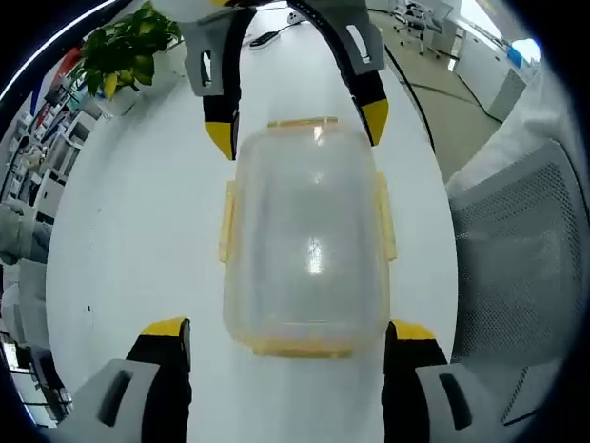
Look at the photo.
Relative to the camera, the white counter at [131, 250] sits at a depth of 23.0 centimetres.
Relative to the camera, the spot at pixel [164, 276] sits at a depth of 20.8 centimetres.
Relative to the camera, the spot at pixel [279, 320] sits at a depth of 17.7 centimetres.
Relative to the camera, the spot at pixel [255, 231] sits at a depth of 21.1 centimetres.
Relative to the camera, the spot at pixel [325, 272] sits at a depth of 18.7 centimetres.
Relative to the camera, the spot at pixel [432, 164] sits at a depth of 20.8 centimetres.
